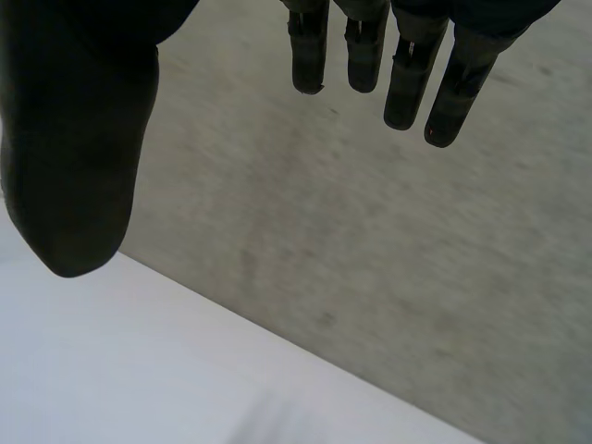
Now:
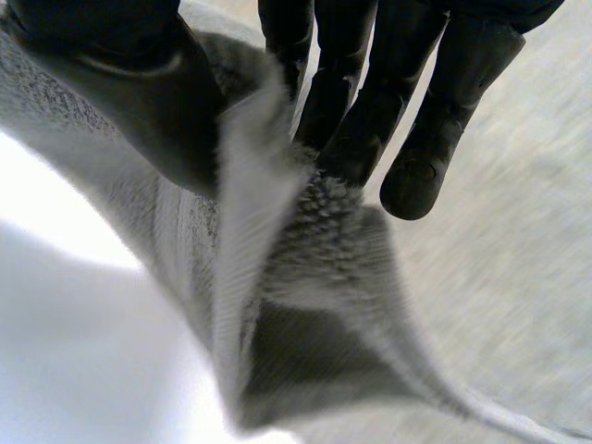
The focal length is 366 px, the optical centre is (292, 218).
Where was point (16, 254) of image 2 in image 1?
[61, 304]
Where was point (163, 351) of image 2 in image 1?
[219, 339]
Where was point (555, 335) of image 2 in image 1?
[536, 215]
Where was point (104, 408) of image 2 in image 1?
[200, 398]
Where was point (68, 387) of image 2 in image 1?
[165, 392]
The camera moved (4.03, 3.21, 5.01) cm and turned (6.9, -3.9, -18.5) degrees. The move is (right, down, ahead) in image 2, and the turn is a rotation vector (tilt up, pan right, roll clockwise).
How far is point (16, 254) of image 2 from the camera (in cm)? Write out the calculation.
Same point in image 1: (61, 304)
Lens distortion: small
Corrected for the turn = (61, 304) rotated by (-6.9, 3.9, 18.5) degrees = (68, 273)
Parallax in x = 68 - 16 = 52 px
Pixels from centre = 68 - 292 = -224 px
Depth = (focal length * move right - pixels from centre * move ahead) / parallax = (366 * 4.03 - (-224) * 5.01) / 52 = (1474.98 - (-1122.24)) / 52 = 2597.22 / 52 = 49.9 cm
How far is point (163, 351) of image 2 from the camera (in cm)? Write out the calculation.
Same point in image 1: (219, 339)
Lens distortion: small
Corrected for the turn = (219, 339) rotated by (-6.9, 3.9, 18.5) degrees = (199, 360)
Parallax in x = 199 - 163 = 36 px
Pixels from centre = 199 - 292 = -93 px
Depth = (focal length * move right - pixels from centre * move ahead) / parallax = (366 * 4.03 - (-93) * 5.01) / 36 = (1474.98 - (-465.93)) / 36 = 1940.91 / 36 = 53.9 cm
